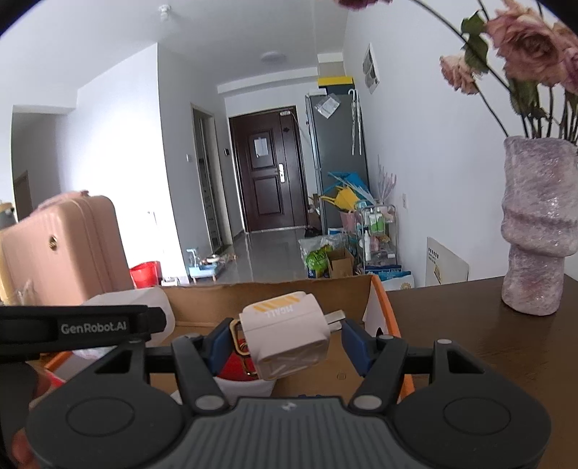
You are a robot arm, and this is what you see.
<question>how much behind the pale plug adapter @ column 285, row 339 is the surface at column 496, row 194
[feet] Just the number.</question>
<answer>1.6</answer>
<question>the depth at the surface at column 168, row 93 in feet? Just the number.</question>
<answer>7.6</answer>
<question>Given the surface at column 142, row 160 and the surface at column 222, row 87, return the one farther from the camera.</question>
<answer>surface at column 222, row 87</answer>
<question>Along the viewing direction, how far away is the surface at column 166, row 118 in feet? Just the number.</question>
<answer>7.6</answer>
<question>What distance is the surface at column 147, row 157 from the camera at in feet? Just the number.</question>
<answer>7.6</answer>
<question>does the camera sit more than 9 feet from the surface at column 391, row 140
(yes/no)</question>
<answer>No.</answer>
